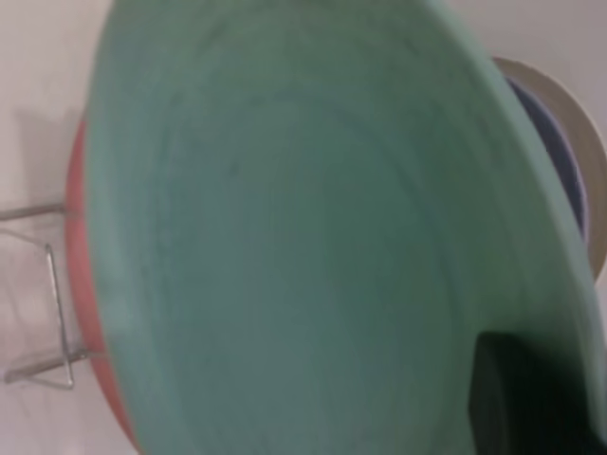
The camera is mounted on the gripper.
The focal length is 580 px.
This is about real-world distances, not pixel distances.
I want to know how far the point at (600, 40) is from the point at (26, 103). Use a full sentence.
The point at (26, 103) lies at a distance from the point at (600, 40) of about 45.2 cm.

What's the camera's distance to the point at (18, 359)? Use a full sentence.
In camera coordinates, the point at (18, 359) has a depth of 31.4 cm.

the point at (600, 40) or the point at (26, 103) nearer to camera
Use a full sentence.
Of the point at (600, 40) and the point at (26, 103), the one in front from the camera's view is the point at (26, 103).

Ranking the point at (76, 181) and the point at (524, 387) by distance from the camera, which comes out farther? Use a full sentence.
When the point at (76, 181) and the point at (524, 387) are compared by camera distance, the farther is the point at (76, 181).

distance camera the point at (469, 395)
Use a full sentence.
The point at (469, 395) lies at roughly 12.8 cm from the camera.

Say the depth of the point at (47, 66). Use a full sentence.
The point at (47, 66) lies at roughly 32.8 cm from the camera.

I need the actual distance from the point at (76, 181) to the point at (18, 359), not the on-screen one. Use a full sentence.
The 3D distance between the point at (76, 181) and the point at (18, 359) comes to 10.1 cm.

